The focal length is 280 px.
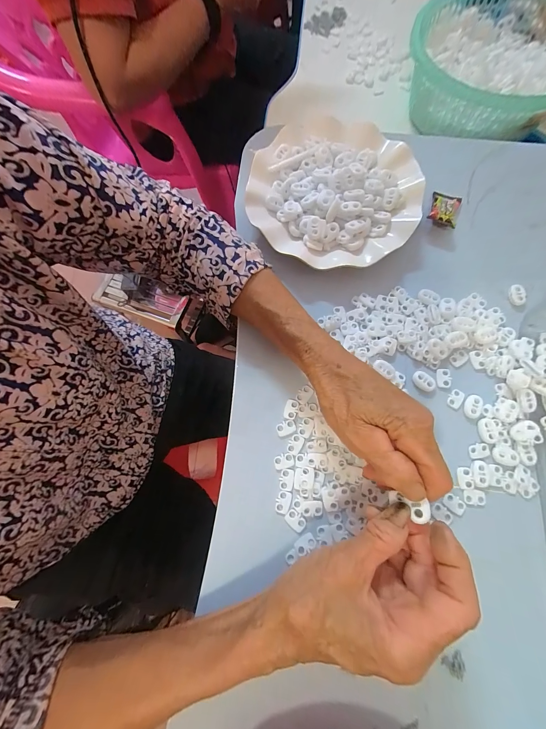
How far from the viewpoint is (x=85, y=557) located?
39.2 cm

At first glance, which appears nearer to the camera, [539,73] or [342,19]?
[539,73]

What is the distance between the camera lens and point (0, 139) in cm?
15.8

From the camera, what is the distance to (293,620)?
0.161m

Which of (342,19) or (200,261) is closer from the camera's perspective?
(200,261)

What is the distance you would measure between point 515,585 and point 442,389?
16.5 centimetres

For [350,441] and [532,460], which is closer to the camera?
[350,441]

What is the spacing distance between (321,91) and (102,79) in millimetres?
358

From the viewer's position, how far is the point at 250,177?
0.303m

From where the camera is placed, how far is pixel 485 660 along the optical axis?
0.702 feet

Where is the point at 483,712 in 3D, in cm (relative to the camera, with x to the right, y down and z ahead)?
(15.5, 25.7, 20.5)

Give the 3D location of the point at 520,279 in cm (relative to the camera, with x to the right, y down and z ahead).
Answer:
(26.7, -9.2, 30.1)

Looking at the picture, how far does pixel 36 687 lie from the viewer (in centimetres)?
19.0

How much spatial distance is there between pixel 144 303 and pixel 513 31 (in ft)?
3.137

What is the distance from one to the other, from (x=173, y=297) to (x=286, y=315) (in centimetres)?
76.3

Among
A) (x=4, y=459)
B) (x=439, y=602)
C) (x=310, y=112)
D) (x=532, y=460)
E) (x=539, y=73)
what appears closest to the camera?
(x=439, y=602)

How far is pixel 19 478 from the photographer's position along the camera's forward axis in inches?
8.85

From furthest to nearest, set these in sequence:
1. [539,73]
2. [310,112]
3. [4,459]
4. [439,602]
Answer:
[310,112] → [539,73] → [4,459] → [439,602]

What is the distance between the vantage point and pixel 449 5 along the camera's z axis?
395 mm

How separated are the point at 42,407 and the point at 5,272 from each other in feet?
0.337

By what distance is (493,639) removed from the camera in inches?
8.53

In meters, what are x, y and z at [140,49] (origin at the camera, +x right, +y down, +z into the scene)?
(-0.210, -0.501, 0.442)

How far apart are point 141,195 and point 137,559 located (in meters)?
0.475
